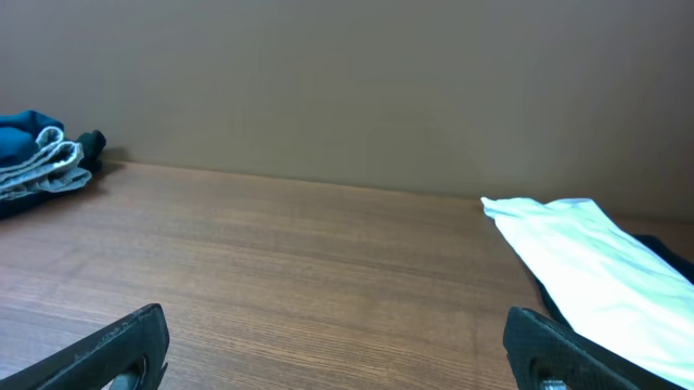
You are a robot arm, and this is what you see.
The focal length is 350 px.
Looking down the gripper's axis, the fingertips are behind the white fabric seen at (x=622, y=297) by 21 centimetres.
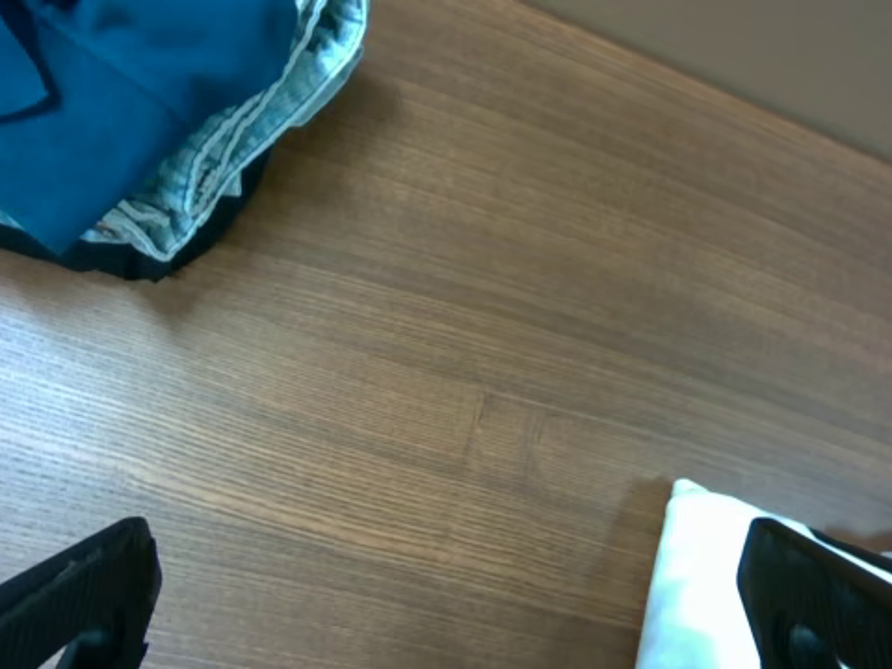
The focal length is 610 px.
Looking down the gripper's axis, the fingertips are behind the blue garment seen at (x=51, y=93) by 17 centimetres.
